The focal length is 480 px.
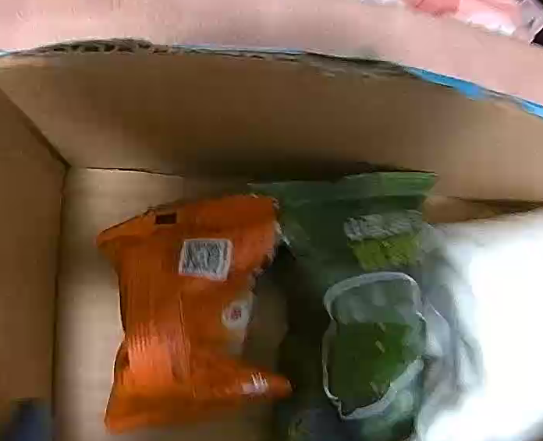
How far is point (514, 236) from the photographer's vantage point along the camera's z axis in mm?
187

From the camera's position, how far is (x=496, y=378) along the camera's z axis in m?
0.17

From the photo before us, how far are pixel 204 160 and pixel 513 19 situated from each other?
2.635ft

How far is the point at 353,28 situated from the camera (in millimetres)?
241

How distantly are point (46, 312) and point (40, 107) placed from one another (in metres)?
0.09

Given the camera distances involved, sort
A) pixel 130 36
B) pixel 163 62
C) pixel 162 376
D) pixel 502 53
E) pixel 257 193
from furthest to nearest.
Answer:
pixel 502 53, pixel 130 36, pixel 257 193, pixel 162 376, pixel 163 62

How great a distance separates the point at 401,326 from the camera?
0.18 metres

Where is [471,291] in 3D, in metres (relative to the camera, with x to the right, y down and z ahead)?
(0.081, 0.026, 0.178)

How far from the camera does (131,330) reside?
154 mm

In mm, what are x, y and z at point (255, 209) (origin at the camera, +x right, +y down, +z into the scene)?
(-6, -4, 169)

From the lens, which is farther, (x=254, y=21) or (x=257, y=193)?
(x=254, y=21)

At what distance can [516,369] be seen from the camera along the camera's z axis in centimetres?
17.5

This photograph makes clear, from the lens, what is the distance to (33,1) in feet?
0.66

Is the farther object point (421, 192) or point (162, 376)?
point (421, 192)

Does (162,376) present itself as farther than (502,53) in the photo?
No

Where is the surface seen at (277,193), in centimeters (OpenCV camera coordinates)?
(0.2, -1.0, 17.7)

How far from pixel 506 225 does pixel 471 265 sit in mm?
30

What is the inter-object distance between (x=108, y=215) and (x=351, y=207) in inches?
4.03

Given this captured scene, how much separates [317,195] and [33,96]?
105mm

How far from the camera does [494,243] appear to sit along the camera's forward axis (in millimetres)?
184

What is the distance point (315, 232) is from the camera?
17.5cm

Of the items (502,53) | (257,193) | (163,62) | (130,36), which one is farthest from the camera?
(502,53)

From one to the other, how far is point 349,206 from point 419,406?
0.09 metres
